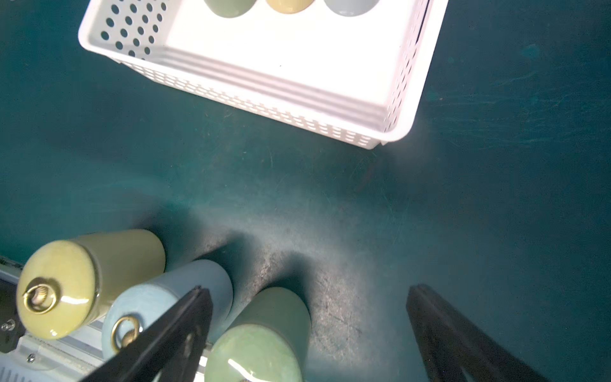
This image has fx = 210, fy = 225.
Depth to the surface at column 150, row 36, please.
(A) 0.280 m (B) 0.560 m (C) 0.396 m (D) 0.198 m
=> (A) 0.280 m
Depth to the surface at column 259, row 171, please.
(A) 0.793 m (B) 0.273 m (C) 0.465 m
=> (B) 0.273 m
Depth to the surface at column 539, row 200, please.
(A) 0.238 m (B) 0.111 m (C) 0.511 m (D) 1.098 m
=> (A) 0.238 m
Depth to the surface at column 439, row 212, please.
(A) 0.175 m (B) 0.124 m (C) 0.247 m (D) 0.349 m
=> (C) 0.247 m
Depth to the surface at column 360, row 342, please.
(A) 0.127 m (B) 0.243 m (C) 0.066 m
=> (B) 0.243 m
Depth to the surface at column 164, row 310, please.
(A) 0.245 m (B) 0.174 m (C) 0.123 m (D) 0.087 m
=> (B) 0.174 m
